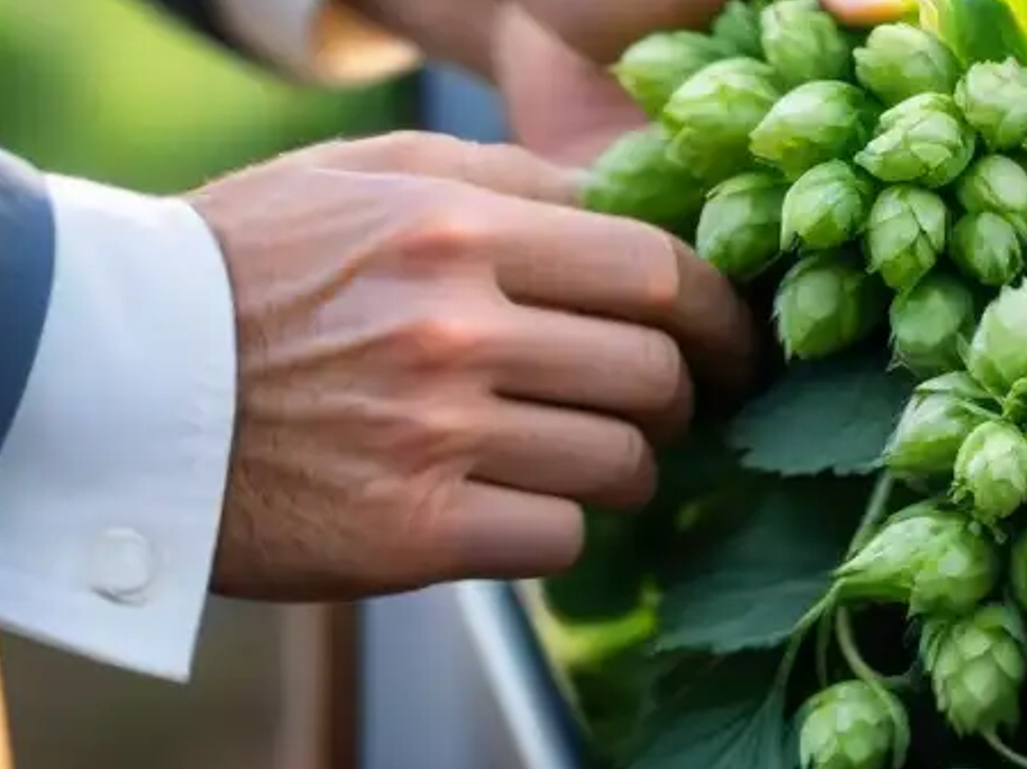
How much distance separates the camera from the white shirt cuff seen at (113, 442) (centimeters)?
78.6 cm
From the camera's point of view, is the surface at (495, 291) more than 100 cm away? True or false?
false
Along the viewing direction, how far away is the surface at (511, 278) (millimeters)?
816 mm
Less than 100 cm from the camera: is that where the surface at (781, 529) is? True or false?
true
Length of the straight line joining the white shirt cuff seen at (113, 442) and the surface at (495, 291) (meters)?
0.089 m
